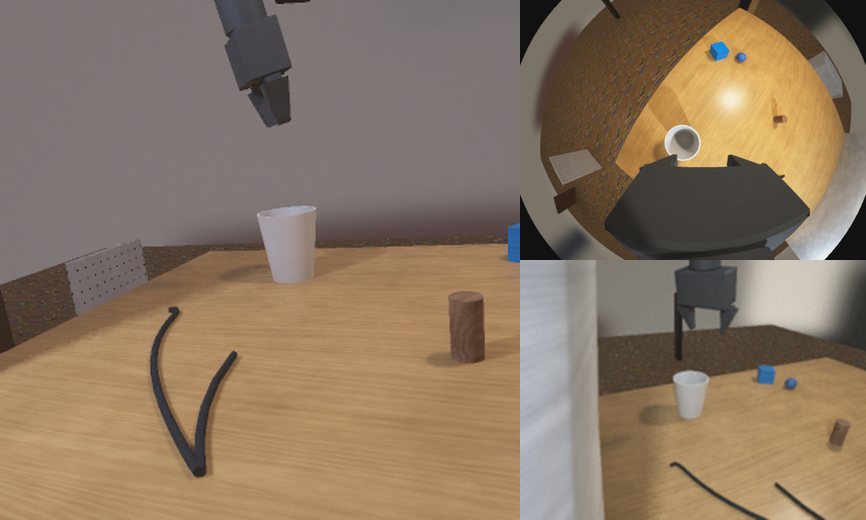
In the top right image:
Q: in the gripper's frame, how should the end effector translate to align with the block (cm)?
right by 6.1 cm and up by 21.9 cm

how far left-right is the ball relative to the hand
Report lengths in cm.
right by 13.3 cm

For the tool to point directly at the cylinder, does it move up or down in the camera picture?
up

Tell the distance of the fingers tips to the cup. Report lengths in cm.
19.0 cm

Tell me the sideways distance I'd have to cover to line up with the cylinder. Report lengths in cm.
right by 24.6 cm

